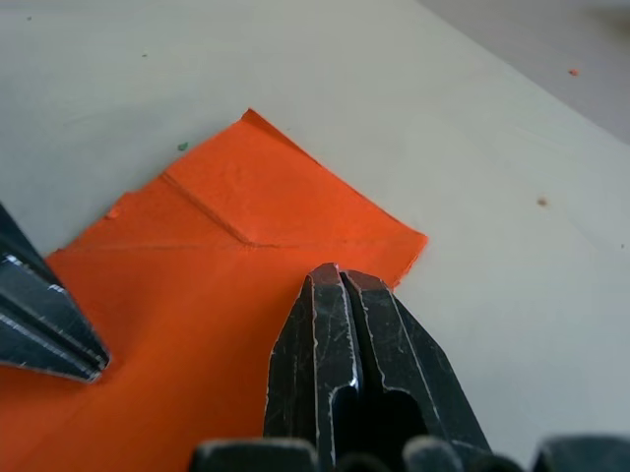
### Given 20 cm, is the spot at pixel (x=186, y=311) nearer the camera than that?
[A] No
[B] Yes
B

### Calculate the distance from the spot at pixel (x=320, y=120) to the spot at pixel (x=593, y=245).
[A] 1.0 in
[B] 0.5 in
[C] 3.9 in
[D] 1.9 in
C

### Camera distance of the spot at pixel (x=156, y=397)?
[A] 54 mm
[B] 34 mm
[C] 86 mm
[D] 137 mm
C

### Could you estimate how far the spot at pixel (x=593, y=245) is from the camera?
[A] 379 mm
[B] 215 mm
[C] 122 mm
C

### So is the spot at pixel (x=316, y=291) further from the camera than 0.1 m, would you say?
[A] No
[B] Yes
A

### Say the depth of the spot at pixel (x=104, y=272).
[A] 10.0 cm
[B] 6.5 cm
A

